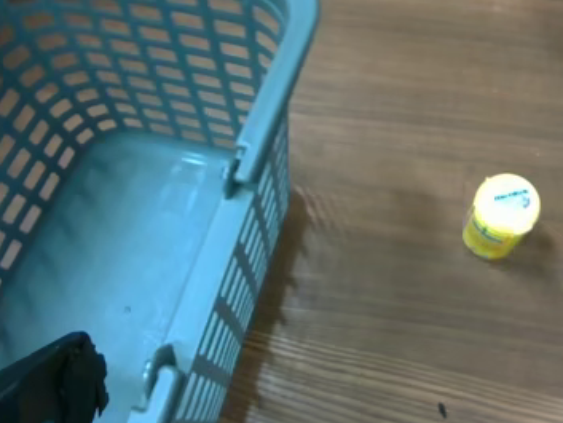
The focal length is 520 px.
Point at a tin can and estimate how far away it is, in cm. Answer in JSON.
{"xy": [504, 213], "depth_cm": 45.8}
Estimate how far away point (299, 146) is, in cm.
59.5
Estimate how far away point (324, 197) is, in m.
0.565
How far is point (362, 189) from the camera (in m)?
0.569
